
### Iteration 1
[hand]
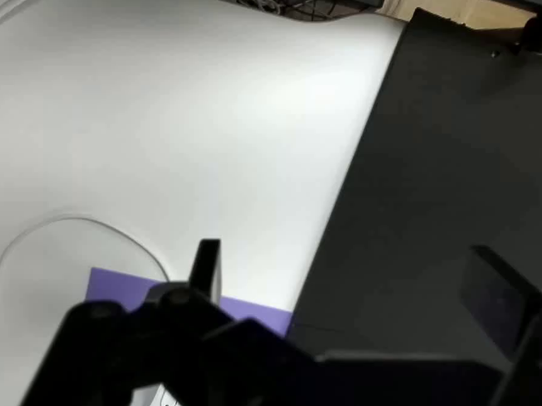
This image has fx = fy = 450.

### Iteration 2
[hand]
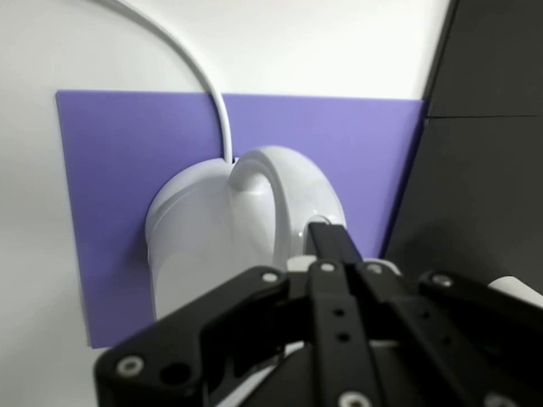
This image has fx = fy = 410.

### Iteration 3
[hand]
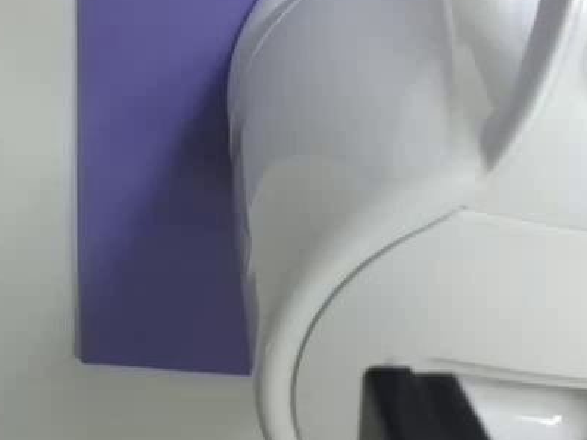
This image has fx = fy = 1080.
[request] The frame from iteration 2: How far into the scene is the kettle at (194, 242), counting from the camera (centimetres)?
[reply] 26.8
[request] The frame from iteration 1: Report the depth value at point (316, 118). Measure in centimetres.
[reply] 56.0
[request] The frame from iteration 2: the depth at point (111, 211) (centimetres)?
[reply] 33.6
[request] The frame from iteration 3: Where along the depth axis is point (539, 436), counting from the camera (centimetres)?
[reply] 26.9
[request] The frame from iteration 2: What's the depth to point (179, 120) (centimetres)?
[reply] 31.4
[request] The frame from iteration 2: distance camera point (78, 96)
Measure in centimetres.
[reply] 28.5
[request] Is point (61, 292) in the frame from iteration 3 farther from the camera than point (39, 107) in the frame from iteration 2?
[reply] Yes.
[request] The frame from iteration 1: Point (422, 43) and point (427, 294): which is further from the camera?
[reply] point (427, 294)
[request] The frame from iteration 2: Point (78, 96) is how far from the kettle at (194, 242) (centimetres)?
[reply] 13.3
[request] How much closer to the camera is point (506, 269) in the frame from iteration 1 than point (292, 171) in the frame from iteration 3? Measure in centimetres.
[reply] 14.2
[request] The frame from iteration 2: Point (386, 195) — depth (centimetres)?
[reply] 41.0
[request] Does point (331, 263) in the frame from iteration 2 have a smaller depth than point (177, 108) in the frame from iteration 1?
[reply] Yes.
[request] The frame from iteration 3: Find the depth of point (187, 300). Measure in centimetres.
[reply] 46.0
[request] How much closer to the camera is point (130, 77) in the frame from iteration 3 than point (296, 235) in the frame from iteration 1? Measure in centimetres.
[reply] 20.5
